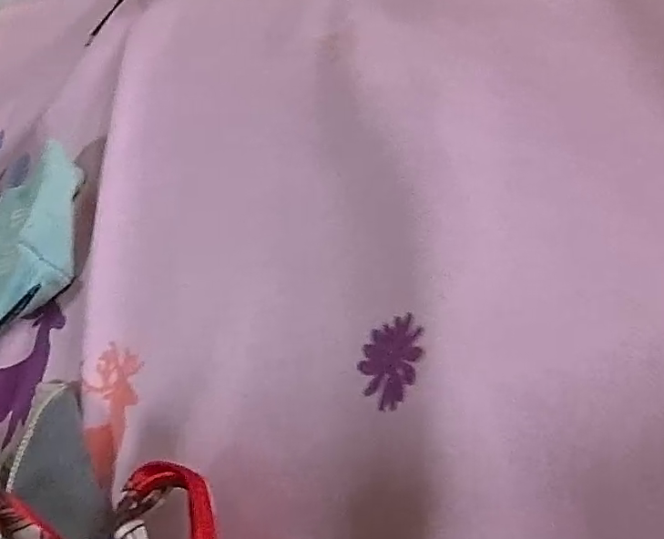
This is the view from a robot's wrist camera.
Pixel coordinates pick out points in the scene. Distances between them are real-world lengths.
Query: Say how far pixel (88, 34) is from pixel (503, 422).
Result: about 0.408 m
Query: Range to pixel (586, 330)?
Result: about 0.155 m
Query: depth check: pixel (88, 34) beyond pixel (503, 422)?
Result: yep
Query: Where along the depth axis is pixel (228, 166), counting from the camera?
Result: about 0.265 m
